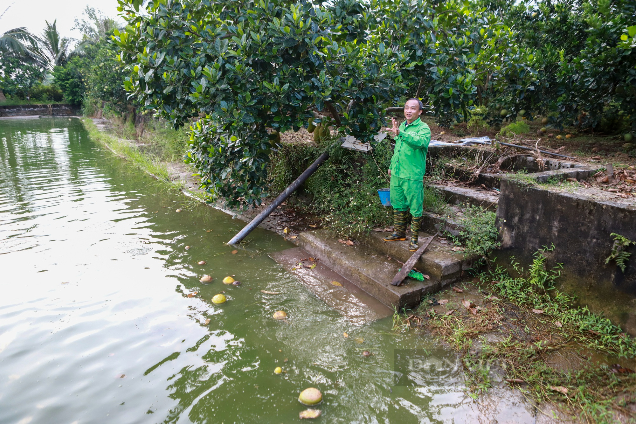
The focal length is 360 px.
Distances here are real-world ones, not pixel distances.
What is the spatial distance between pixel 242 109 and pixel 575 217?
3446 millimetres

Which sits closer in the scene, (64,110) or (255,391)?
(255,391)

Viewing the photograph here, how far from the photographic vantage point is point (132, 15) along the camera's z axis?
437cm

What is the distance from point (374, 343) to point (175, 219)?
4345 mm

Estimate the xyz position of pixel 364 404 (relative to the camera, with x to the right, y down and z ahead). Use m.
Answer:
(0.32, 1.33, 2.50)

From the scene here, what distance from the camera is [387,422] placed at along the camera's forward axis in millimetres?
2371

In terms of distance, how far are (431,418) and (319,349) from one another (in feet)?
3.29

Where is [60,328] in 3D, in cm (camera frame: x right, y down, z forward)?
(-234, 106, 331)

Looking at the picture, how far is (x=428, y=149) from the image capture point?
20.1 feet

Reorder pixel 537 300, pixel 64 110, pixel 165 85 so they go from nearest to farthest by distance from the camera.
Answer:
1. pixel 537 300
2. pixel 165 85
3. pixel 64 110

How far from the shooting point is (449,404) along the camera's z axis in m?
2.47

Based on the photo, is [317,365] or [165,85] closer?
[317,365]

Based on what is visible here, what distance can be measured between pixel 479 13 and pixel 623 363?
4522 millimetres

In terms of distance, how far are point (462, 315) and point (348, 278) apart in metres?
1.31

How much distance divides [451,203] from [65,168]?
9.86 meters

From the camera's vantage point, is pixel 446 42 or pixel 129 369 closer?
pixel 129 369

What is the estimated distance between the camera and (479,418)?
7.72 feet

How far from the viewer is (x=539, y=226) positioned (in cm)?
338

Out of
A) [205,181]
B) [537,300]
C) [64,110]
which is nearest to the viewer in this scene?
[537,300]

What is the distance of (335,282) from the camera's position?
13.5ft

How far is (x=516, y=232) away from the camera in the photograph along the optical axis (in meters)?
3.57

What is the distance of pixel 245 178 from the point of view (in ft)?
16.2

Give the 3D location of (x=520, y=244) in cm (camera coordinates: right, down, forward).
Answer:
(198, 31, 354)
